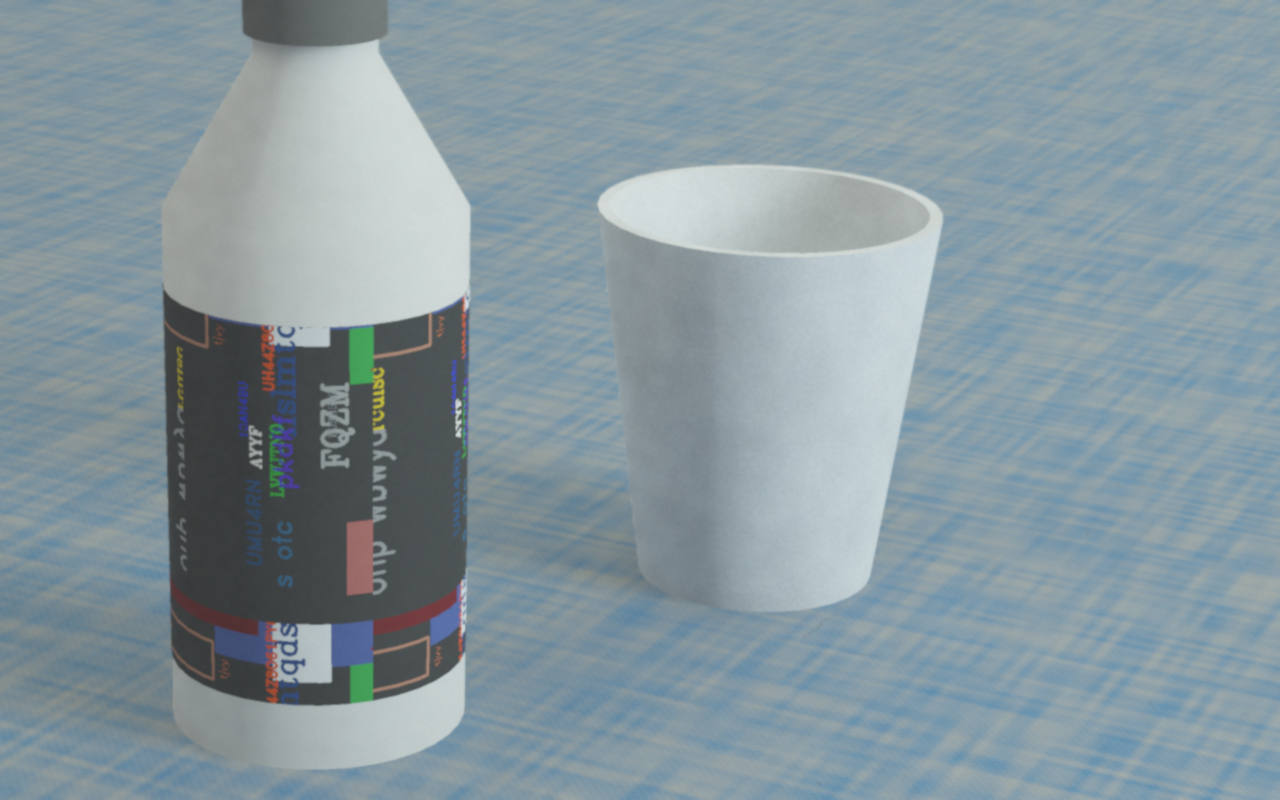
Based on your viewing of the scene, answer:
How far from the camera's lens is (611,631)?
2.345ft

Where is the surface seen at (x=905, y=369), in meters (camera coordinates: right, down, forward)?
(0.064, -0.007, 0.723)

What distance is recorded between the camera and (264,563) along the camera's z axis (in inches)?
24.63

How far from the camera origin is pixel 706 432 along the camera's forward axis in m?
0.71

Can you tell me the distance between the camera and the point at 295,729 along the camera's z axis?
637 millimetres

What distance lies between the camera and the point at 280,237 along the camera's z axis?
603 mm

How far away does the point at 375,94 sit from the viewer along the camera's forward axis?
0.61m

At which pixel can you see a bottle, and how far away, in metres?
[316,407], 0.613 metres

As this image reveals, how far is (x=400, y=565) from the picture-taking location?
2.073 feet

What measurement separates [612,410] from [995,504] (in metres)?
0.12

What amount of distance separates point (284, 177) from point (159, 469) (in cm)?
22.2

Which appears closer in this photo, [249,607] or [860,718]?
[249,607]

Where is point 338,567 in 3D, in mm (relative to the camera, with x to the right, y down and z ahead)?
(-63, 35, 626)

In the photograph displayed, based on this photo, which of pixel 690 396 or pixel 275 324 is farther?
pixel 690 396

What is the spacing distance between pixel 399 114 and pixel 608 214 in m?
0.11

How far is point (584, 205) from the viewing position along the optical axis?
107.8 centimetres

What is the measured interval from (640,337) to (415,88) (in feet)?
1.81
